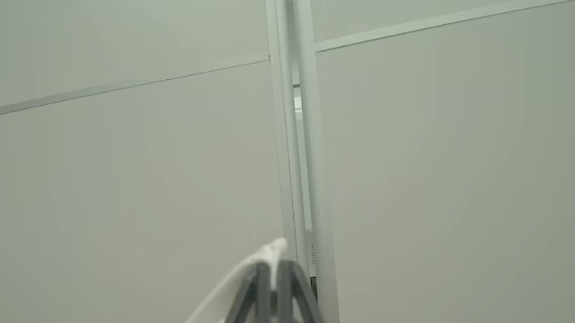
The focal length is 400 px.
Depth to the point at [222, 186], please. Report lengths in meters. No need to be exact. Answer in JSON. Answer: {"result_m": 0.70}
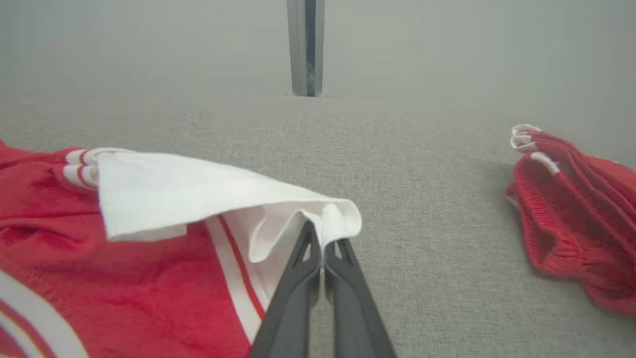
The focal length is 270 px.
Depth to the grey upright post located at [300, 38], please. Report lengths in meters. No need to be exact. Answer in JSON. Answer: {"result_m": 0.59}
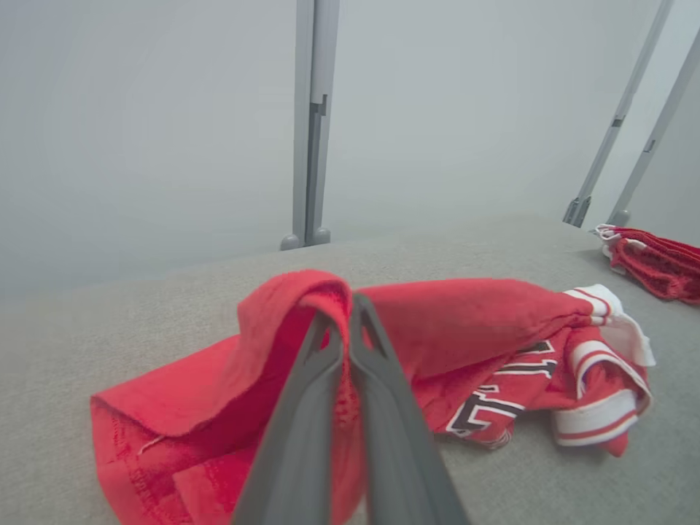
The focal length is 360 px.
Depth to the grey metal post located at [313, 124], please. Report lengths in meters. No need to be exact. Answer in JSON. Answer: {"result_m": 0.67}
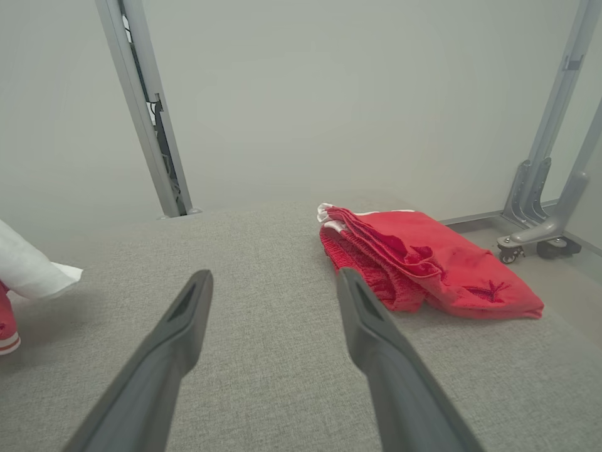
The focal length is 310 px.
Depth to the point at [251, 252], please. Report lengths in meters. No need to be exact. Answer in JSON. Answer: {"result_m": 0.35}
